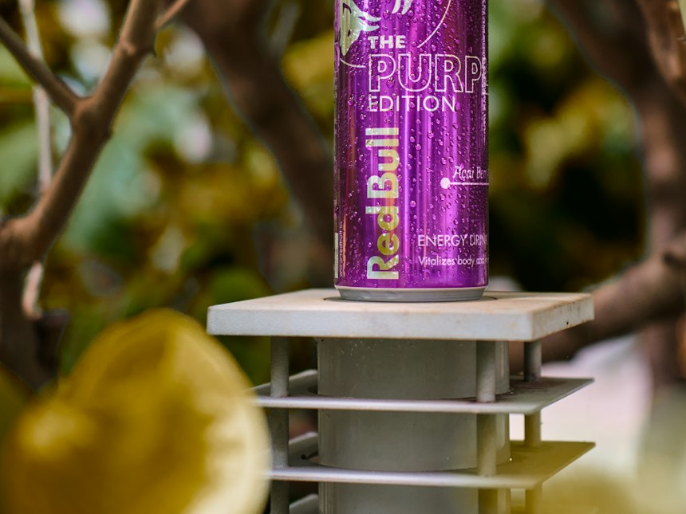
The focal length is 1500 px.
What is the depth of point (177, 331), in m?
0.328
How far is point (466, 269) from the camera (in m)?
0.509
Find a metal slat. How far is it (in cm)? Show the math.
Position in the image: (502, 404)
Opposite edges: (258, 399), (590, 382)
Span in pixels = √((590 − 258)² + (399 − 382)²) = 332 px
Physical span ≈ 10.8 cm
Distance = focal length × physical span / span in pixels = 1500 × 10.8 / 332 = 48.8 cm
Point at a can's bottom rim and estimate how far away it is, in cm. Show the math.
Position in the image: (410, 294)
Opposite edges: (335, 288), (482, 292)
Span in pixels = √((482 − 335)² + (292 − 288)²) = 147 px
Physical span ≈ 5.0 cm
Distance = focal length × physical span / span in pixels = 1500 × 5.0 / 147 = 51.0 cm
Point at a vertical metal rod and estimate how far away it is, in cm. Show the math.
Position in the image: (486, 371)
Opposite edges: (486, 342), (486, 402)
Span in pixels = 402 − 342 = 60 px
Physical span ≈ 1.9 cm
Distance = focal length × physical span / span in pixels = 1500 × 1.9 / 60 = 47.5 cm
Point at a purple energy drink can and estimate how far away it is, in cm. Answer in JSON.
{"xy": [411, 98], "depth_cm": 50.1}
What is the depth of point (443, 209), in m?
0.503
